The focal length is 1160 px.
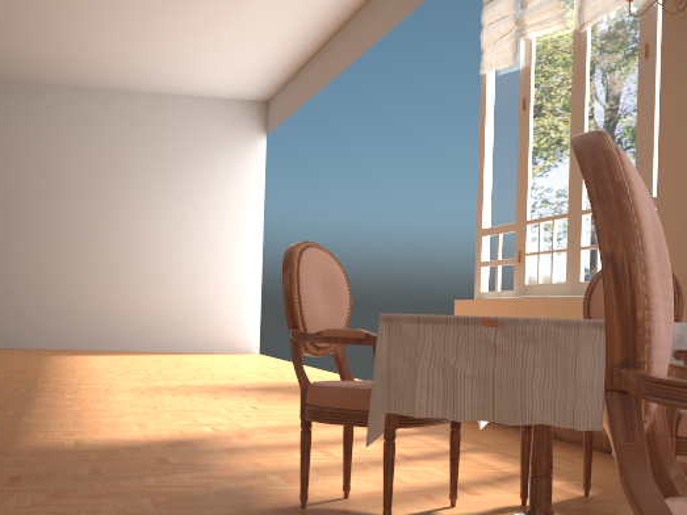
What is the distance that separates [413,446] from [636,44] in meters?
2.42

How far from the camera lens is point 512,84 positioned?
790cm

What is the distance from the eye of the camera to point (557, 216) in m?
7.05

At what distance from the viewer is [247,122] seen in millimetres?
18490

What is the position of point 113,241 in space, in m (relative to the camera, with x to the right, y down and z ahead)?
(-3.52, -0.25, 17.94)

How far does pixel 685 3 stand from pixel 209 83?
43.2 ft

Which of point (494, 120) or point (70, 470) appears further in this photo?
point (494, 120)

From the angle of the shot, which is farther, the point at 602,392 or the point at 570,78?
the point at 570,78

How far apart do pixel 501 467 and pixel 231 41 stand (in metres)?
10.2

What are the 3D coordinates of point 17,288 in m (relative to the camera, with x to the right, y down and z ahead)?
(-4.89, 0.47, 17.58)

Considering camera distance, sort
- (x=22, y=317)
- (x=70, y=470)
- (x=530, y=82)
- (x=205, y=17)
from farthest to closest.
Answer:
(x=22, y=317), (x=205, y=17), (x=530, y=82), (x=70, y=470)

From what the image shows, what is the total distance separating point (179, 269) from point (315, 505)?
14.3 m

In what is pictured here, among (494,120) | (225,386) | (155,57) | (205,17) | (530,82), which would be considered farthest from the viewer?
(155,57)

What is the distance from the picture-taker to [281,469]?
4.95 meters

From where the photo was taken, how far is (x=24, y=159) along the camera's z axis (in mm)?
17675

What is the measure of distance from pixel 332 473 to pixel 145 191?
44.9ft

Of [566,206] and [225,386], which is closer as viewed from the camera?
[566,206]

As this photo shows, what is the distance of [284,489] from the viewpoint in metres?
4.39

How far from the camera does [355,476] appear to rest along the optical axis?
189 inches

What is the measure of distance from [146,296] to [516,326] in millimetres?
15125

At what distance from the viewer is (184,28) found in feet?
45.7

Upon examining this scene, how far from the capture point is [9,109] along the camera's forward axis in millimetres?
17655

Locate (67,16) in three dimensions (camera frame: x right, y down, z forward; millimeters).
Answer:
(-3177, -2773, 13579)
